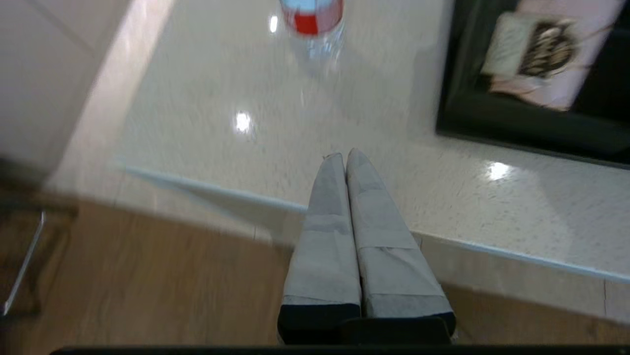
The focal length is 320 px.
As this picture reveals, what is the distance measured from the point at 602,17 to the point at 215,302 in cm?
109.4

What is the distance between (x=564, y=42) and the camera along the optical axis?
265mm

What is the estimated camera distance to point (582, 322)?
948mm

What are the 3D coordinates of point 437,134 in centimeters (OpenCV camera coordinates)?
(13.5, -5.0, 35.0)

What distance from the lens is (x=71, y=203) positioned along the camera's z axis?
1188mm

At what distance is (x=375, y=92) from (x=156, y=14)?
1460mm

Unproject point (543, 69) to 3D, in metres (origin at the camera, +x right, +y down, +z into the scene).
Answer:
(0.201, -0.097, 0.277)

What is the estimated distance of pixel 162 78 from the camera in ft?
1.295

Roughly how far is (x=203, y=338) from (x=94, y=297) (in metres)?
0.396

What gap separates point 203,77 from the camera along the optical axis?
1.283 feet

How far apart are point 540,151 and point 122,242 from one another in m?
1.210

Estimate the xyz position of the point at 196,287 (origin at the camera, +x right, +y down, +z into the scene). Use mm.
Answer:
(-392, 356, 1044)

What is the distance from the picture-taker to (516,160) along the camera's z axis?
33.6cm

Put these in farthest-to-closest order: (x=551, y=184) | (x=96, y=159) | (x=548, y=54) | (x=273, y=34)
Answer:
1. (x=96, y=159)
2. (x=273, y=34)
3. (x=551, y=184)
4. (x=548, y=54)

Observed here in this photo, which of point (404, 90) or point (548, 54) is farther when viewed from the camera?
point (404, 90)

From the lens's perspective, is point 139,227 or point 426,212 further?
point 139,227

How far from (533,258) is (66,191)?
1.524 metres

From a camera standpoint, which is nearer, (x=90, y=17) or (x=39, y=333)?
(x=39, y=333)

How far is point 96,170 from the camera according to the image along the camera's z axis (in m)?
1.234

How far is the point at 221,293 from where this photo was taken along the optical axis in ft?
3.404

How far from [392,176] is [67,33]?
4.987 ft

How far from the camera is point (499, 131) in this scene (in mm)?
321

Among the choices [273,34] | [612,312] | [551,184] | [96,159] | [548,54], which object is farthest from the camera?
[96,159]
